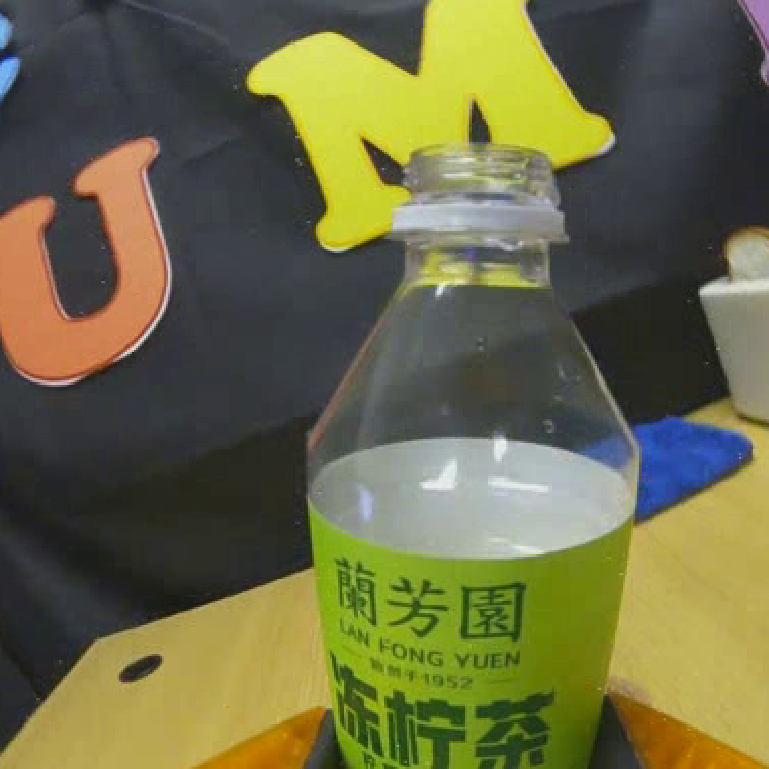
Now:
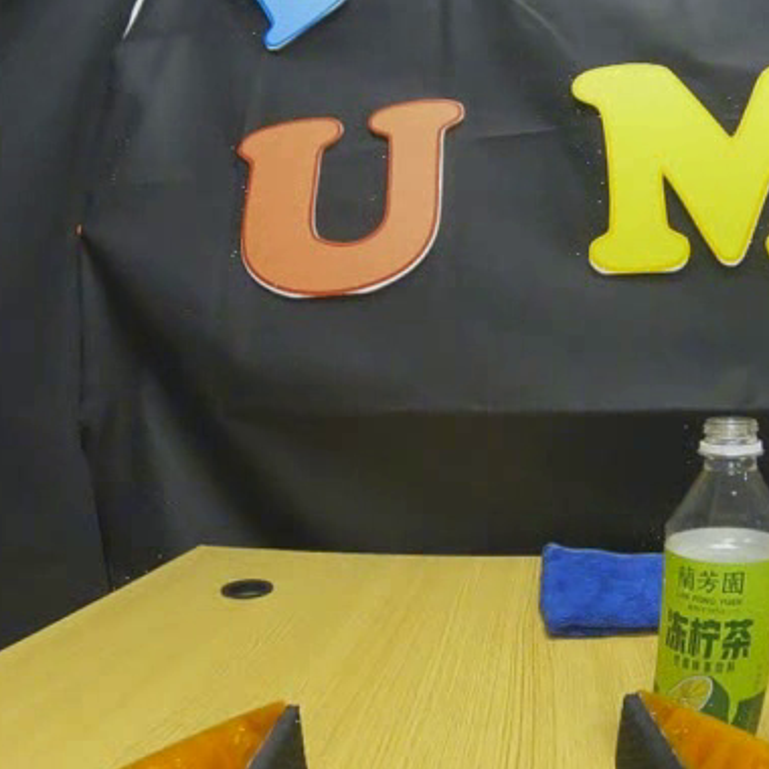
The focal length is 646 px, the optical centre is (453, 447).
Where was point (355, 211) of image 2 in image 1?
[92, 279]
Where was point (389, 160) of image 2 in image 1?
[105, 218]
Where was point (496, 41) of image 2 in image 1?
[166, 64]
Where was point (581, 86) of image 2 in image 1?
[257, 79]
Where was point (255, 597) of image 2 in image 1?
[149, 674]
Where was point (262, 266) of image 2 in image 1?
[30, 364]
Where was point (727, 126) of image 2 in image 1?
[409, 67]
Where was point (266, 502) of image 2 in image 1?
[133, 581]
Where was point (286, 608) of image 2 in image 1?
[176, 674]
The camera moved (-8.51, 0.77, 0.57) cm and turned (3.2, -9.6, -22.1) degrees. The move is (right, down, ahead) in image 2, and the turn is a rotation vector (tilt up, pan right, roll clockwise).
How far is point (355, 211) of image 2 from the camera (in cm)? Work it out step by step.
Same point in image 1: (92, 279)
Lens distortion: too large to triangulate
Depth by eye: about 67.7 cm
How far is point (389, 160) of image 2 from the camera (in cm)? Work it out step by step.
Same point in image 1: (105, 218)
Lens distortion: too large to triangulate
Depth by eye: about 66.8 cm
